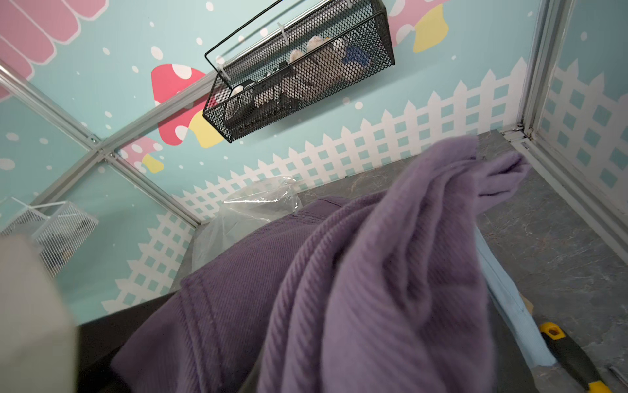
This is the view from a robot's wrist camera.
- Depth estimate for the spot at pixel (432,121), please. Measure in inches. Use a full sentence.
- Along the camera's viewing axis, the spot at pixel (432,121) is 24.5 in out.
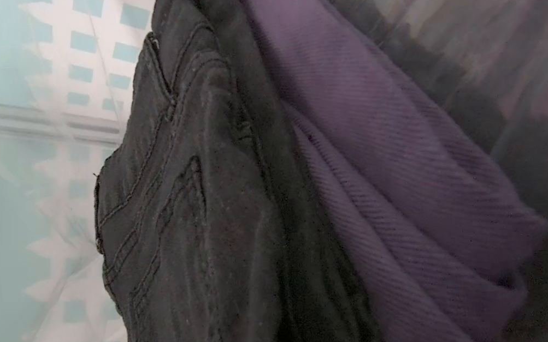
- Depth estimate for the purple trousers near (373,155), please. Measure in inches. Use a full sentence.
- Along the camera's viewing axis, the purple trousers near (373,155) is 4.5 in out.
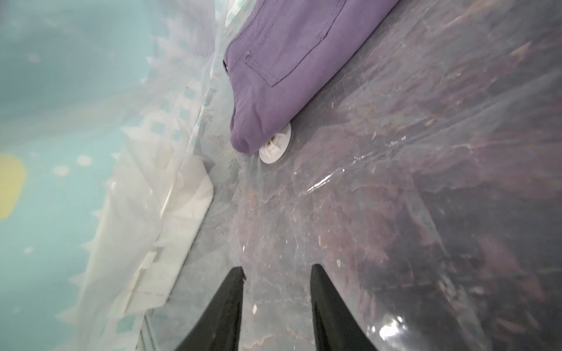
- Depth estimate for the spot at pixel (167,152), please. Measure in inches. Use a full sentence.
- Along the camera's viewing axis, the spot at pixel (167,152) is 13.6 in out.
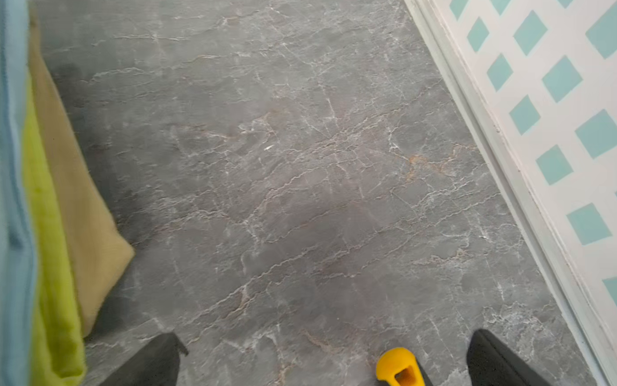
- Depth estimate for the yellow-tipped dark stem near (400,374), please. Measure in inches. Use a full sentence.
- Along the camera's viewing axis, the yellow-tipped dark stem near (400,374) is 6.8 in out.
